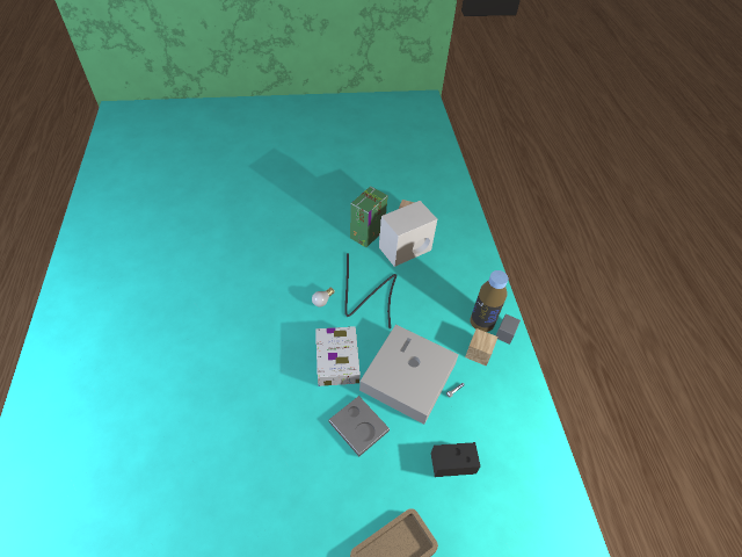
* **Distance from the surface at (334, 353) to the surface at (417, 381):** 14.9 cm
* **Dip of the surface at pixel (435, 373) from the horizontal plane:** 0 deg
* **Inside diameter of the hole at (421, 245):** 4.3 cm
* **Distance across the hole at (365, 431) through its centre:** 3.2 cm
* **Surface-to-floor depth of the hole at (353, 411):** 0.7 cm
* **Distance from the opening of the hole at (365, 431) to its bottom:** 0.5 cm
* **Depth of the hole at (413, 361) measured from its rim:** 1.1 cm
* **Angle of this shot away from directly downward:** 38 deg
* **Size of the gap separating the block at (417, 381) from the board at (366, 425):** 1.4 cm
